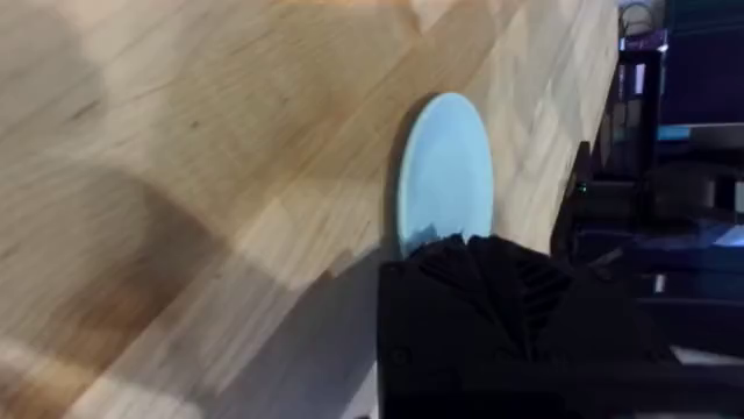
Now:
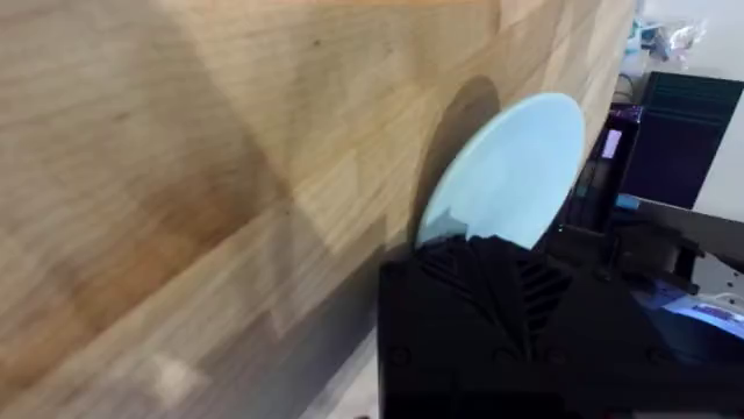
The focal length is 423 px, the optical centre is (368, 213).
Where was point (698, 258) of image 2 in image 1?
[738, 184]
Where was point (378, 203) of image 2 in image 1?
[326, 235]
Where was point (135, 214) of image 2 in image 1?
[49, 326]
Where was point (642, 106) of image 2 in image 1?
[665, 29]
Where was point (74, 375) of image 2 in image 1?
out of view
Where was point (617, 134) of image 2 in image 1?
[642, 68]
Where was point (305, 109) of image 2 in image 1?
[203, 183]
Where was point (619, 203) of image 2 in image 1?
[663, 137]
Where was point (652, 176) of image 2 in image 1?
[697, 98]
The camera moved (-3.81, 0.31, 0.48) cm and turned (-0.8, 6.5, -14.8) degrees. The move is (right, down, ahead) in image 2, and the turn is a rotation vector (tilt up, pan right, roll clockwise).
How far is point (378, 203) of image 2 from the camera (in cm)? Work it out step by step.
In image 1: (326, 235)
Lens distortion: small
Corrected for the turn = (326, 235) rotated by (0.8, -6.5, 14.8) degrees = (274, 212)
Shift in x = 274 − 378 = -104 px
Pixels from centre = 274 − 368 = -94 px
Depth = (focal length × move right − pixels from centre × move ahead) / shift = (423 × (-3.81) − (-94) × 0.48) / (-104) = (-1611.63 − (-45.12)) / (-104) = -1566.51 / (-104) = 15.1 cm
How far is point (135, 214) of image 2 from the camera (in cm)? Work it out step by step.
In image 1: (49, 326)
Lens distortion: small
Corrected for the turn = (49, 326) rotated by (0.8, -6.5, 14.8) degrees = (-53, 231)
Shift in x = -53 − 135 = -188 px
Pixels from centre = -53 − 368 = -421 px
Depth = (focal length × move right − pixels from centre × move ahead) / shift = (423 × (-3.81) − (-421) × 0.48) / (-188) = (-1611.63 − (-202.08)) / (-188) = -1409.55 / (-188) = 7.5 cm
